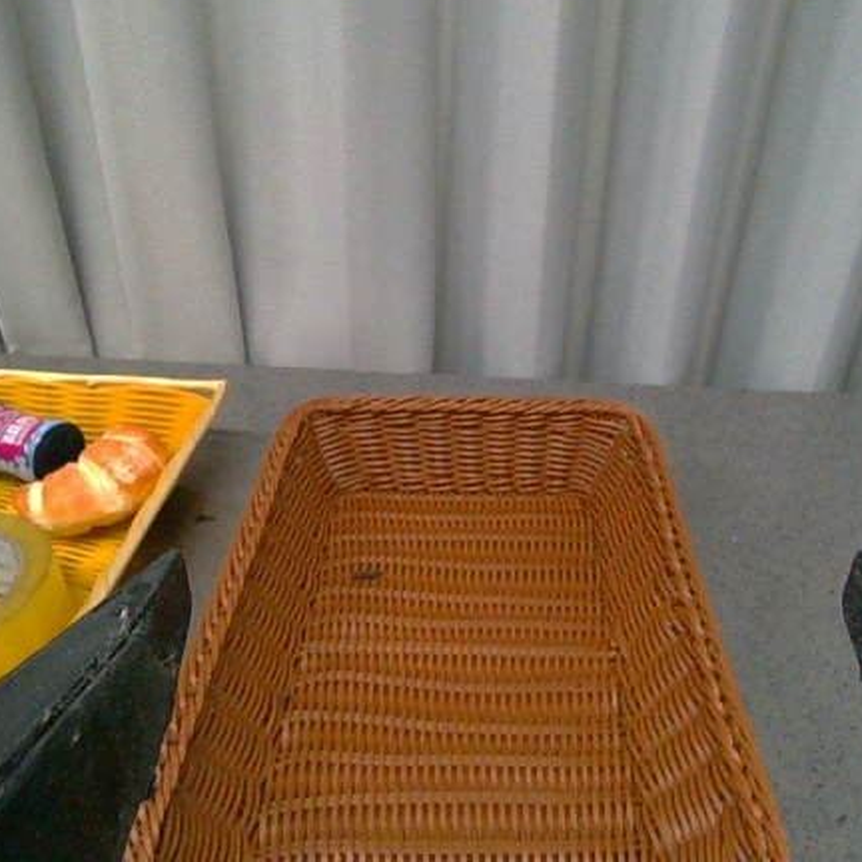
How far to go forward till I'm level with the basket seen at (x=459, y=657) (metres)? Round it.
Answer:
0.22 metres.
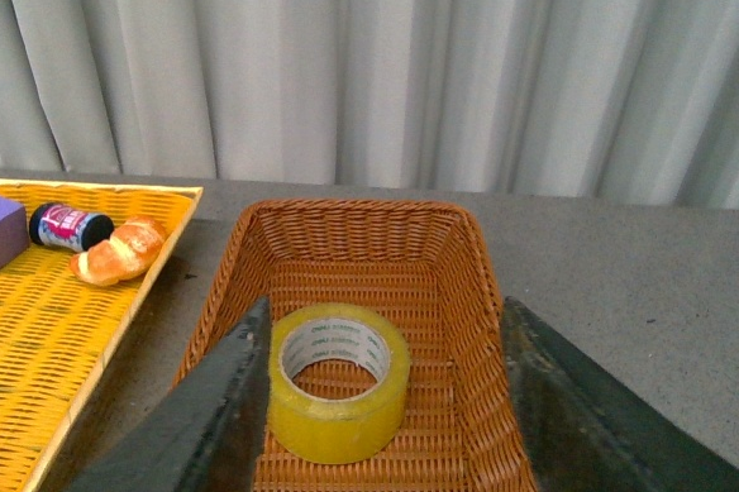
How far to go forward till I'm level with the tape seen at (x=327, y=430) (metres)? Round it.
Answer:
0.14 metres.
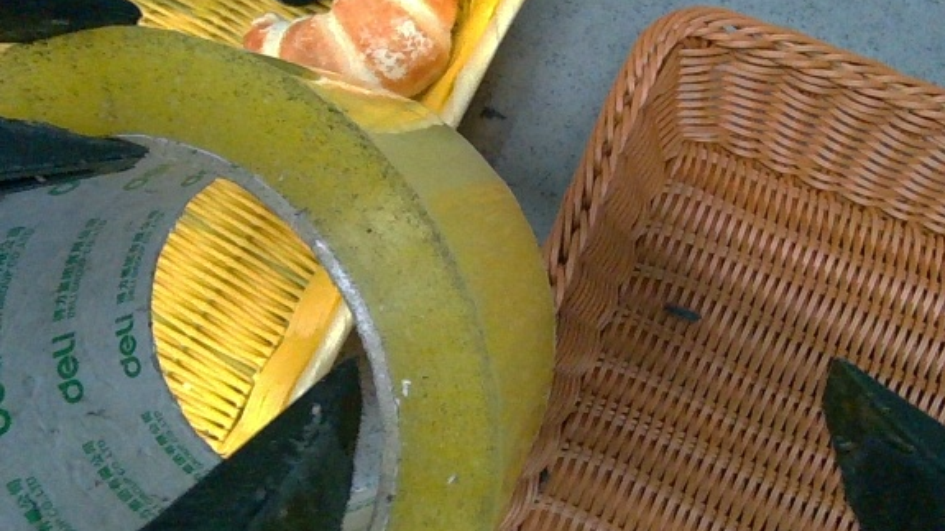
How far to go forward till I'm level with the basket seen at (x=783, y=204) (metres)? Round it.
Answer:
0.20 metres.
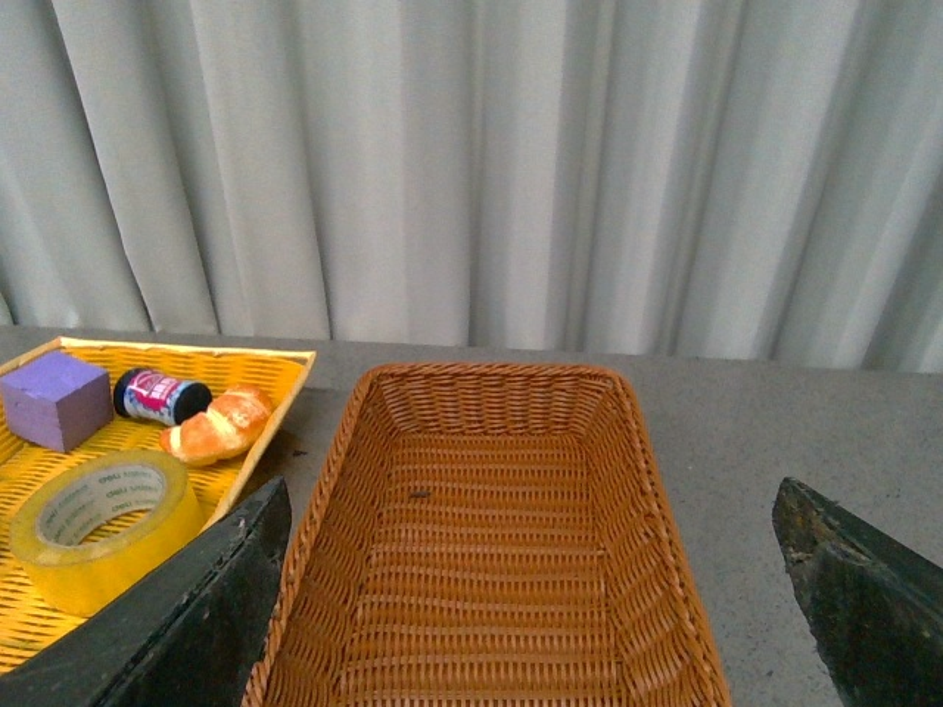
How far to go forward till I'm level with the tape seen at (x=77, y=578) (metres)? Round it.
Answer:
0.17 metres.
